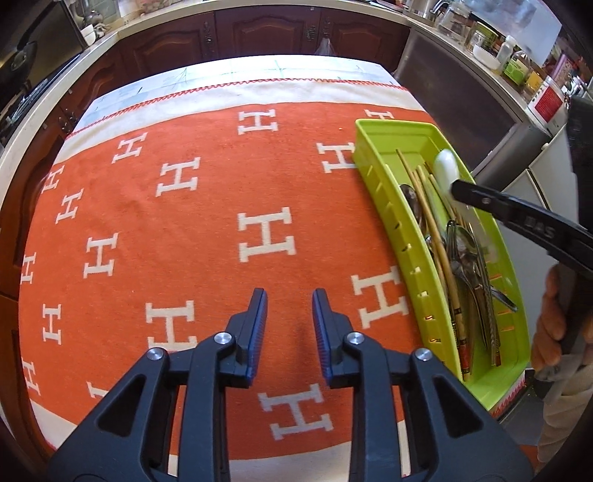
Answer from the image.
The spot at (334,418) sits 13.1cm from the camera.
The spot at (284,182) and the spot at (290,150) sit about 4.4cm from each other.
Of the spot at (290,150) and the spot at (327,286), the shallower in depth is the spot at (327,286).
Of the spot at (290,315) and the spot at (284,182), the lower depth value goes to the spot at (290,315).
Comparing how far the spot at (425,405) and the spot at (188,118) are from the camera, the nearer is the spot at (425,405).
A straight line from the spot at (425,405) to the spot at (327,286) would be 13.4cm long.
